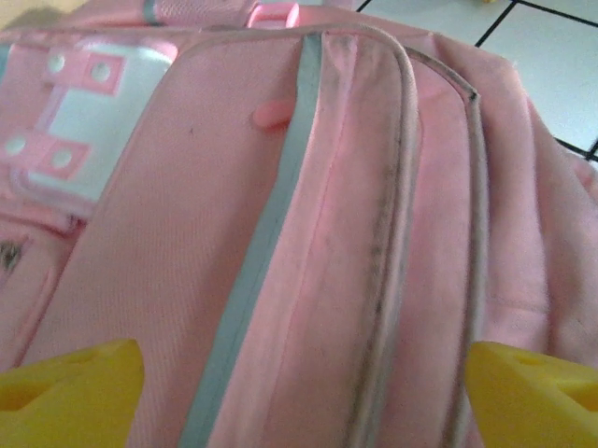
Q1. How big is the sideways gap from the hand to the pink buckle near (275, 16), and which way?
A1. From here, 1.7 cm left.

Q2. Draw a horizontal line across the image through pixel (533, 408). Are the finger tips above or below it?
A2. In the image, the finger tips are above pixel (533, 408).

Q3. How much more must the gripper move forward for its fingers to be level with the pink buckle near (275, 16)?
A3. 20.9 cm from the fingertips.

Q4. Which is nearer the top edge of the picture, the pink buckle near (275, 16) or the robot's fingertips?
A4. The pink buckle near (275, 16) is nearer the top of the picture than the robot's fingertips.

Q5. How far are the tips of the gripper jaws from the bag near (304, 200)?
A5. approx 6.2 cm

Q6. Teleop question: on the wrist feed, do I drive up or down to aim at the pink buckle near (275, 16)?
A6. Move the hand up.

